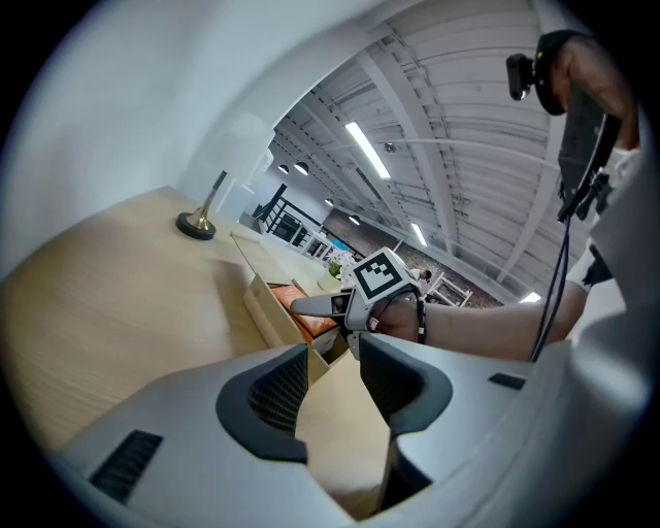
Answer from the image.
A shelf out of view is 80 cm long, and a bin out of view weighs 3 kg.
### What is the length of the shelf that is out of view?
The shelf is 80 cm long.

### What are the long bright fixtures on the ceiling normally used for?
They are used to light up the room.

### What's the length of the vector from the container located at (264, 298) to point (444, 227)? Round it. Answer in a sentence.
From the container located at (264, 298) to point (444, 227) it is 4.0 meters.

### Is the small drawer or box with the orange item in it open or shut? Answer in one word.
Open

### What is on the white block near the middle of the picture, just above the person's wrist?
It is a black and white square marker pattern.

